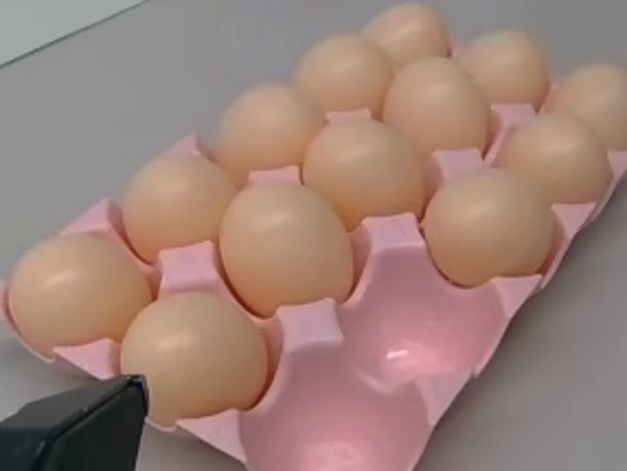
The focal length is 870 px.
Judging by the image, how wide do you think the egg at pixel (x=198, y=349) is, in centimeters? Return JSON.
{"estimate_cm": 3.8}
